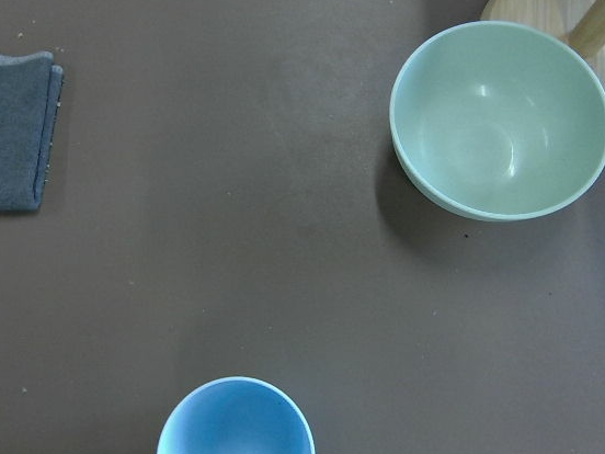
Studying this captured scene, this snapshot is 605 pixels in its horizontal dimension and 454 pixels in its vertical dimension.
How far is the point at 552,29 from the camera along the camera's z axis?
1.243ft

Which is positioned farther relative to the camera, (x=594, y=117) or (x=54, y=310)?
(x=54, y=310)

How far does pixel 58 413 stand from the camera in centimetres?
33.3

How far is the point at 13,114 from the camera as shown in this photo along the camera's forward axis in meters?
0.376

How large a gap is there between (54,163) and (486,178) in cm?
31.6

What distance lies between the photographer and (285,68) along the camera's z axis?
15.39 inches

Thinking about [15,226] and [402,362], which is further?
[15,226]

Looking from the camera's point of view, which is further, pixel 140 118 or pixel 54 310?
pixel 140 118

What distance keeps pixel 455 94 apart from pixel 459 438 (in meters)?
0.231

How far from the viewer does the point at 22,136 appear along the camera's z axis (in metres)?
0.371

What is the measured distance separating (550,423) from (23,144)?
1.344ft

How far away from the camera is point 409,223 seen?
14.12 inches

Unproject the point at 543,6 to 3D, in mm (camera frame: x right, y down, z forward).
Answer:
(182, -167, 384)

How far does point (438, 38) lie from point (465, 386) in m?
0.225

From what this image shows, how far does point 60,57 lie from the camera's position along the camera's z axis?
0.398m

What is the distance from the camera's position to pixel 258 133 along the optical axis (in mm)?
378

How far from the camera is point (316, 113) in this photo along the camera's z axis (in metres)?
0.381

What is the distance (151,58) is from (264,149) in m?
0.120

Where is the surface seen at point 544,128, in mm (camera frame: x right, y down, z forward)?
(165, -67, 349)

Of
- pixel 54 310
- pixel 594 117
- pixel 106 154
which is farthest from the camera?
pixel 106 154

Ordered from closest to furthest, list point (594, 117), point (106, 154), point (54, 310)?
point (594, 117)
point (54, 310)
point (106, 154)

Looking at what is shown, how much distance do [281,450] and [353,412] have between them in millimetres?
51

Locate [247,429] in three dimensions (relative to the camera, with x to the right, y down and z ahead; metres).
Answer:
(-0.036, 0.130, 0.326)
